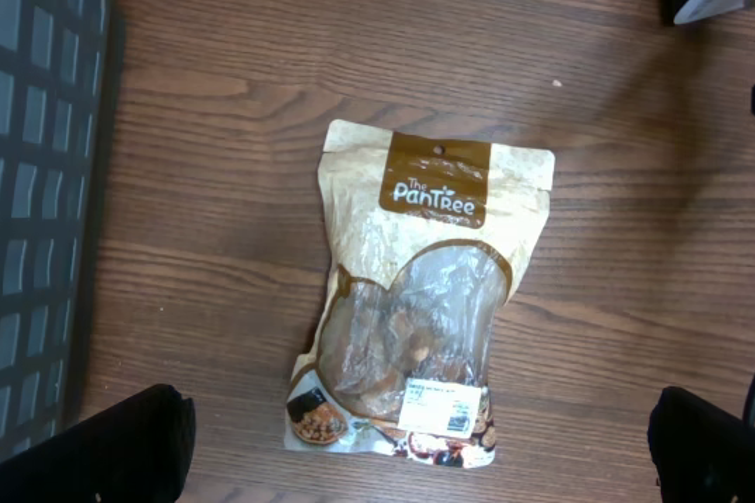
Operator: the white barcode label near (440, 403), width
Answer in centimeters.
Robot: About 4.9 centimeters
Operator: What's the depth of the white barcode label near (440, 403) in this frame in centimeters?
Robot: About 29.5 centimeters
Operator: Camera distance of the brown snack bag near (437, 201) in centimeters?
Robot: About 29.7 centimeters
